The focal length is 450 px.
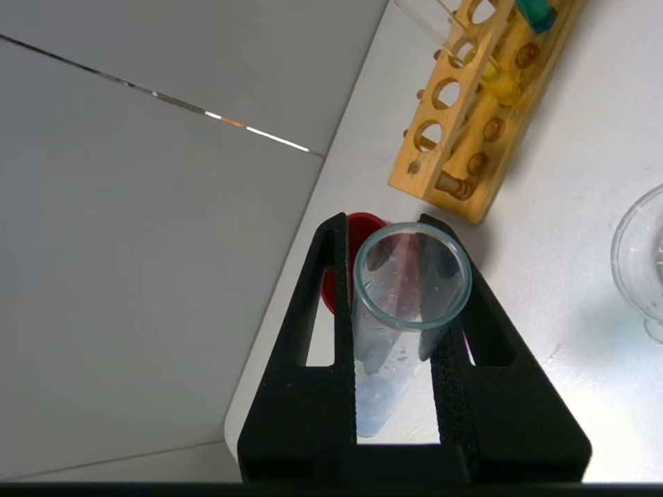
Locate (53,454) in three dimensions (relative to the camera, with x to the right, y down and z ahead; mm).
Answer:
(-290, 215, 472)

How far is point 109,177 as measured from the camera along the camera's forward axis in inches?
15.31

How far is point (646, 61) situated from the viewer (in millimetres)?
282

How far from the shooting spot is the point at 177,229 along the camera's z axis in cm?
44.8

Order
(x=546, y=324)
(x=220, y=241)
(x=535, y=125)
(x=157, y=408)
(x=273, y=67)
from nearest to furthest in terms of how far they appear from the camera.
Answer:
(x=546, y=324)
(x=535, y=125)
(x=273, y=67)
(x=220, y=241)
(x=157, y=408)

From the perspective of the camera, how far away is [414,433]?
1.231 feet

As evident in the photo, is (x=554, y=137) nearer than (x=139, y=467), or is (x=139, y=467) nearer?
(x=554, y=137)

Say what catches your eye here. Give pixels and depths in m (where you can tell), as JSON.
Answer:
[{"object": "container", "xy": [619, 275], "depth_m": 0.268}, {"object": "red cup", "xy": [366, 223]}]

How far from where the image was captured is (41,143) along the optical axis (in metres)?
0.35

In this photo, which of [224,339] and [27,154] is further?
[224,339]

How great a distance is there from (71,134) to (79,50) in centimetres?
6.4

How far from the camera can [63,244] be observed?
1.281 feet

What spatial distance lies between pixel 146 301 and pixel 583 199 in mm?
407

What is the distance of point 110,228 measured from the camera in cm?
40.8

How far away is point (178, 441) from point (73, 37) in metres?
0.47

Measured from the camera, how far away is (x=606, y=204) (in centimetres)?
29.0

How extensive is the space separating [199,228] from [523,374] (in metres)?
0.42

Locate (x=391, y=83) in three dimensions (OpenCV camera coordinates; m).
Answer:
(0.062, -0.170, 0.455)
